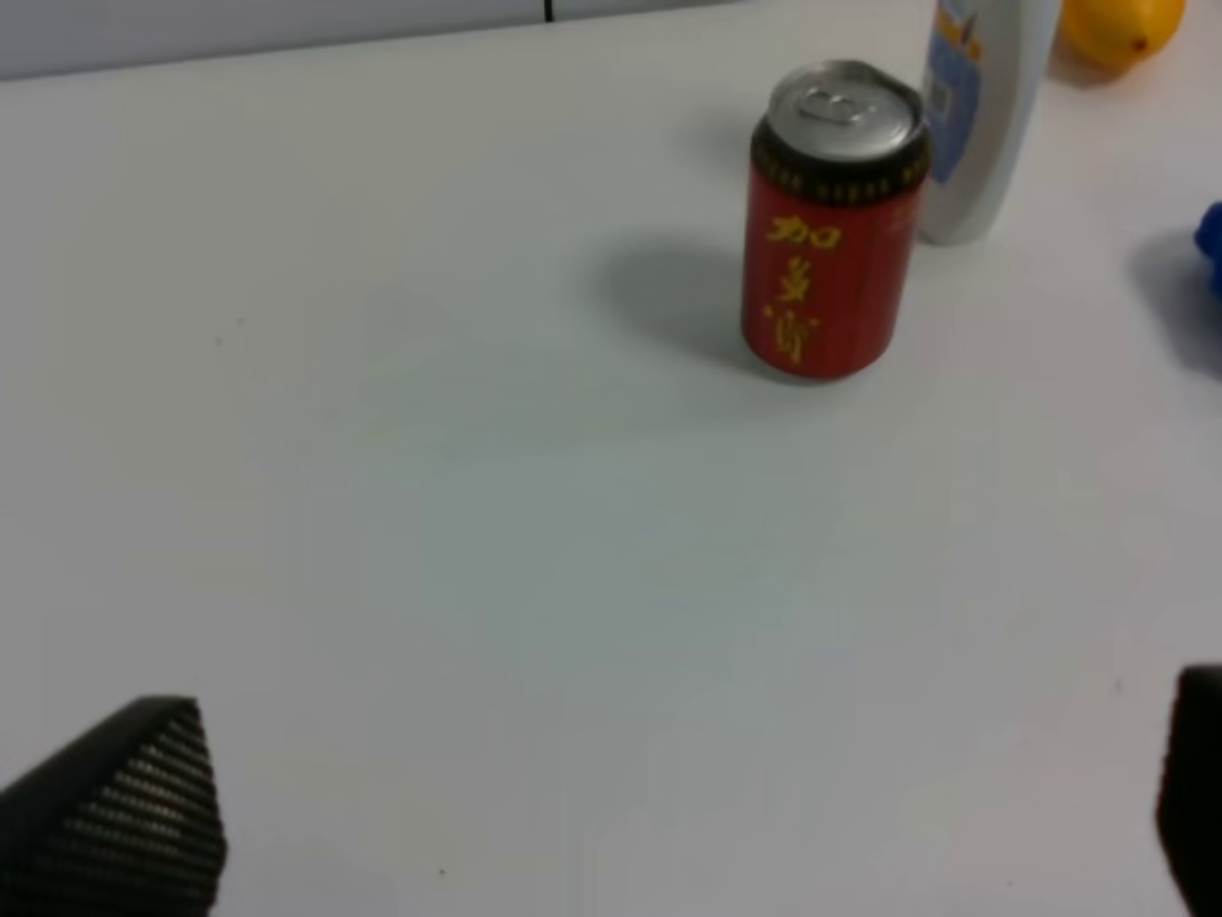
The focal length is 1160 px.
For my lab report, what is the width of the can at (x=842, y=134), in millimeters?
60
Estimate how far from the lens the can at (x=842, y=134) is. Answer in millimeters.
408
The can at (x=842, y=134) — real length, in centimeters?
12.4
